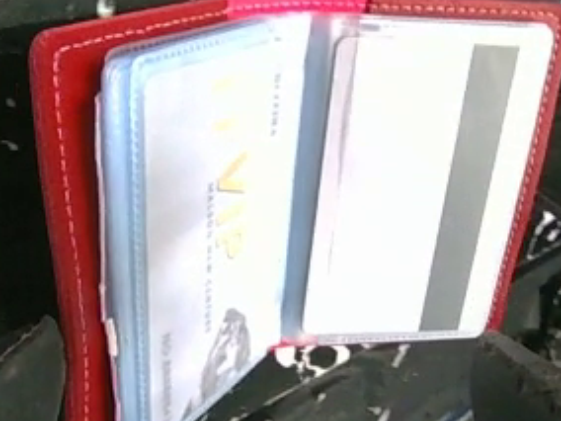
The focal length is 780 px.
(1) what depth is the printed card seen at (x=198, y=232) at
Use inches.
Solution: Roughly 6.6 in.
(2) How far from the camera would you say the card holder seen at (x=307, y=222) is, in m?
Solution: Roughly 0.205 m.
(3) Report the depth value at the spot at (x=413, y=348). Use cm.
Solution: Roughly 31.2 cm.
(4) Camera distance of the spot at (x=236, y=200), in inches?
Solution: Roughly 7.0 in.
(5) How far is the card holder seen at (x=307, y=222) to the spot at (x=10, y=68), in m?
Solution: Roughly 0.089 m.
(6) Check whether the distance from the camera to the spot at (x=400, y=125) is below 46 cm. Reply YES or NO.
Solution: YES.
